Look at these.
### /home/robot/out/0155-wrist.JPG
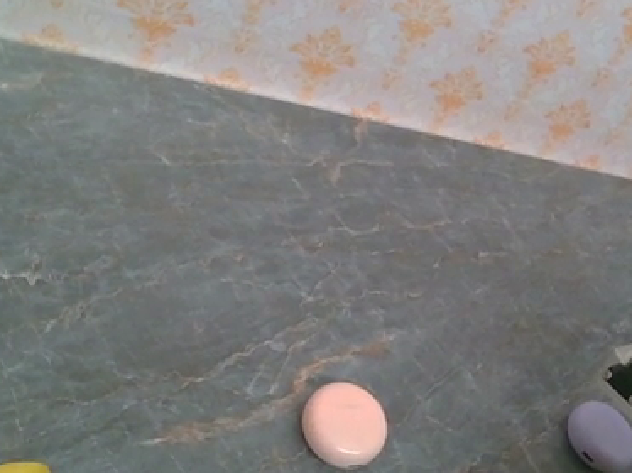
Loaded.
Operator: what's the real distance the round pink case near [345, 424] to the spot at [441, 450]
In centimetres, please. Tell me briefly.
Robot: Around 7.6 cm.
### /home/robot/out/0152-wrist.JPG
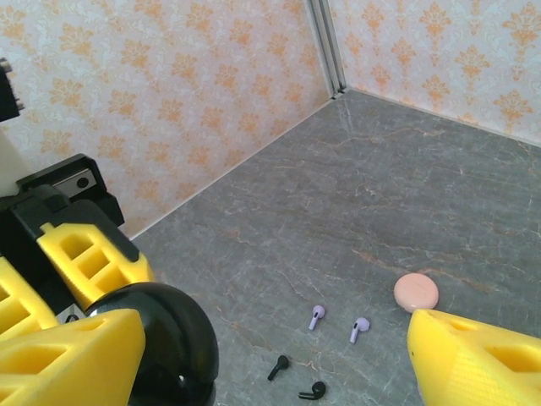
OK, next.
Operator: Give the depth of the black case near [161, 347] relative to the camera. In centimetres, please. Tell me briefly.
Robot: 10.1 cm or so.
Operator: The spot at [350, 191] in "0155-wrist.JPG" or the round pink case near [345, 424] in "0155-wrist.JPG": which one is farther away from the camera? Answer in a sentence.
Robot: The spot at [350, 191] in "0155-wrist.JPG" is the farther one.
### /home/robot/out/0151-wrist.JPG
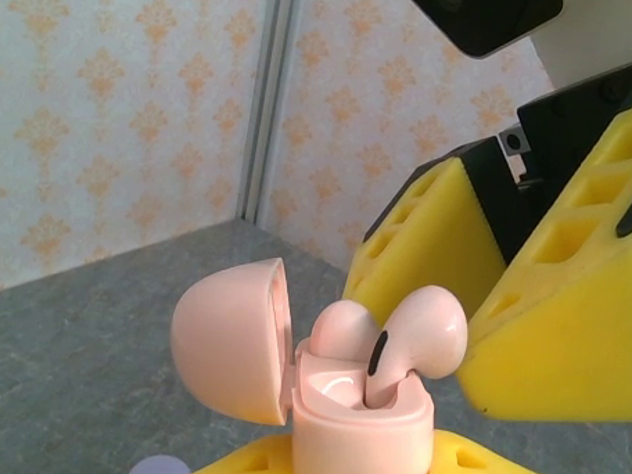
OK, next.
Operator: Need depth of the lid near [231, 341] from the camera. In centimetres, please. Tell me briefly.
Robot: Approximately 8.0 cm.
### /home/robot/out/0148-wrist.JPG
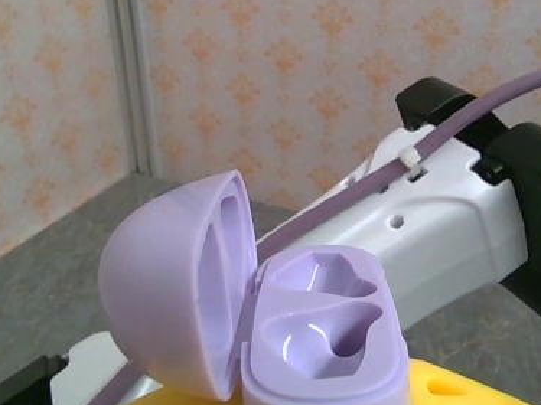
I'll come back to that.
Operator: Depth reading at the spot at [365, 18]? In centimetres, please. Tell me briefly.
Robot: Around 73.5 cm.
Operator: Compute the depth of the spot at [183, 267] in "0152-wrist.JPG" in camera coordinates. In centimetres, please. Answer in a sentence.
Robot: The spot at [183, 267] in "0152-wrist.JPG" sits about 58.4 cm away.
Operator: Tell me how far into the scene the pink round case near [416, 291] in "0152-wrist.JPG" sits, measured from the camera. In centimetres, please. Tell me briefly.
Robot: Close to 38.9 cm.
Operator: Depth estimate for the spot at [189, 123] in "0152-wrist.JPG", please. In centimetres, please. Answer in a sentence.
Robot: I'd say 73.4 cm.
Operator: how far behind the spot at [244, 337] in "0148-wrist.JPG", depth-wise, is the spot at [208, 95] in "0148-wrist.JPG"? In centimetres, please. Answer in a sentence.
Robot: It's 83.1 cm deeper.
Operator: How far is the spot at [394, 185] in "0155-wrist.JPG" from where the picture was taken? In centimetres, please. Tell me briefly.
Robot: Roughly 56.4 cm from the viewpoint.
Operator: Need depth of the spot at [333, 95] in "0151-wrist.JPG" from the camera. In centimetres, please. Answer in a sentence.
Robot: The depth is 81.0 cm.
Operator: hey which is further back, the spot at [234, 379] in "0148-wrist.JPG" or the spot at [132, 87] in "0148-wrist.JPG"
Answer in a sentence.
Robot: The spot at [132, 87] in "0148-wrist.JPG", it's more distant.
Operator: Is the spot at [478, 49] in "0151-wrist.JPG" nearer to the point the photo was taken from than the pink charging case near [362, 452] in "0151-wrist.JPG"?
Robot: no
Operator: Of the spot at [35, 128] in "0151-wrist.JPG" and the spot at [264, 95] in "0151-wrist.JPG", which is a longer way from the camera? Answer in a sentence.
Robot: My answer is the spot at [264, 95] in "0151-wrist.JPG".
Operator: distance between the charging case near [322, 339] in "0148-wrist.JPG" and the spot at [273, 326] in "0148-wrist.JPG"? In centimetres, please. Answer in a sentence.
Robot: I'd say 0.7 cm.
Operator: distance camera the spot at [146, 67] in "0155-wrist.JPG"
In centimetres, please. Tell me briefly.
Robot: Estimated at 56.8 cm.
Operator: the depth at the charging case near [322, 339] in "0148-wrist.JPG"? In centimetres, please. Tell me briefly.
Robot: About 7.2 cm.
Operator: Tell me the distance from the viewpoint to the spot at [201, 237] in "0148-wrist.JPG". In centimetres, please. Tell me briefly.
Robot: 6.7 cm or so.
